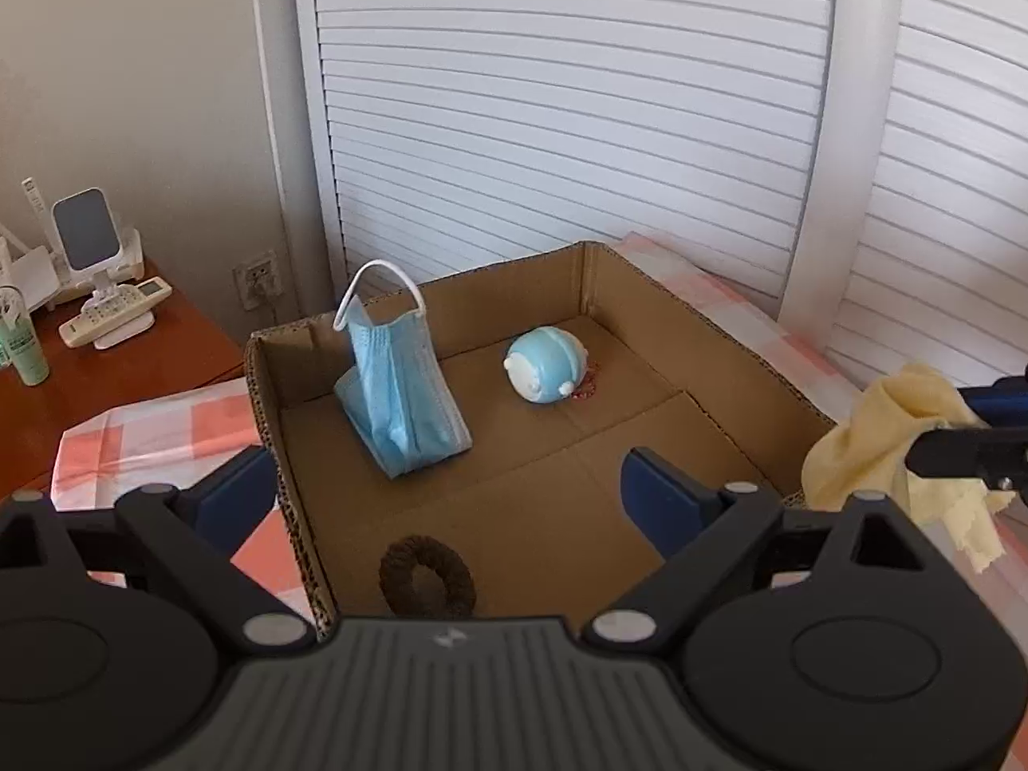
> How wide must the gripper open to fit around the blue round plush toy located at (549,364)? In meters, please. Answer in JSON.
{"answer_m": 0.050}
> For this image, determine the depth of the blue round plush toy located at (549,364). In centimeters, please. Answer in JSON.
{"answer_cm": 34.5}
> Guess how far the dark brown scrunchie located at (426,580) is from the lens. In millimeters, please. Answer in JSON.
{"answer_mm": 261}
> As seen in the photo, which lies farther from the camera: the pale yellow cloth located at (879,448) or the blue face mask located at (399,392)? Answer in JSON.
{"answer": "blue face mask"}
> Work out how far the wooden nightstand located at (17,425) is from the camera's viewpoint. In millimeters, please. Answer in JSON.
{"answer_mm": 456}
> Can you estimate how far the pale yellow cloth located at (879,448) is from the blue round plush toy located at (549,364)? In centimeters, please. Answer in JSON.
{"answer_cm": 21.9}
